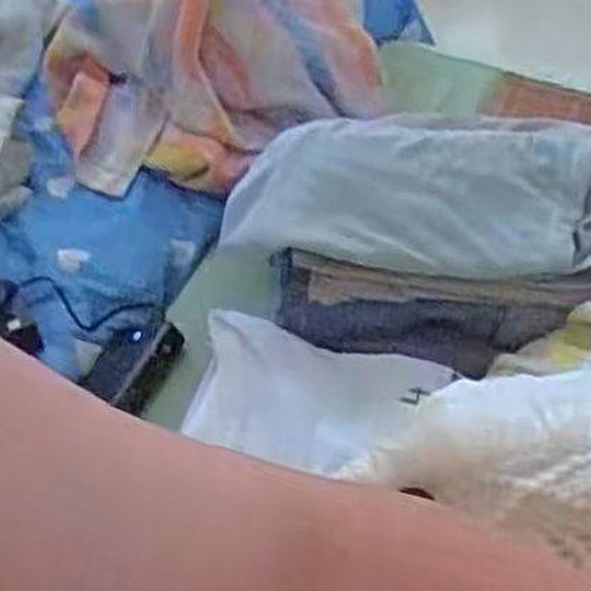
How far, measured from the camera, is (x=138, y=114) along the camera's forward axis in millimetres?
1029

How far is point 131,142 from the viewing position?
3.317 ft

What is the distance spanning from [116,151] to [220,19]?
16.9 centimetres

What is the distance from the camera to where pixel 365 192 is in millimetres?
764

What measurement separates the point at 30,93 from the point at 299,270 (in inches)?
17.88

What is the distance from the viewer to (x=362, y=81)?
40.05 inches

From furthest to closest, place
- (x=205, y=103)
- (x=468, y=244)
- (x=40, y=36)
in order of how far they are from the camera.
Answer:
(x=40, y=36)
(x=205, y=103)
(x=468, y=244)

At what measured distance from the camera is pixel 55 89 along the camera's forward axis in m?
1.07

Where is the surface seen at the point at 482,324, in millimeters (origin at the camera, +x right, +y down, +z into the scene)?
(142, 23, 758)

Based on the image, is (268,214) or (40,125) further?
(40,125)

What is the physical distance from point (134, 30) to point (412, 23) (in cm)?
34.6

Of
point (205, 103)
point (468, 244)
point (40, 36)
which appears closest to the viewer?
point (468, 244)

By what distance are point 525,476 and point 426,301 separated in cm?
32.5

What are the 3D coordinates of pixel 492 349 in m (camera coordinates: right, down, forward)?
(0.154, 0.042, 0.777)

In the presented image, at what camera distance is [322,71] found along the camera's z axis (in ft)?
3.24

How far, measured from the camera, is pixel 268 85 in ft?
3.17

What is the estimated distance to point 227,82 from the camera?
0.98 m

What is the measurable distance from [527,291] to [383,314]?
0.11 meters

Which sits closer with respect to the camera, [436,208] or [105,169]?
[436,208]

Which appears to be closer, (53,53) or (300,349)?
(300,349)

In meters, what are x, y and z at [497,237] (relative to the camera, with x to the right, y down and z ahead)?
(0.147, -0.042, 0.732)

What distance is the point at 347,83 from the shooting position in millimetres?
1020

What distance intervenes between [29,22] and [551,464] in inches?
35.36
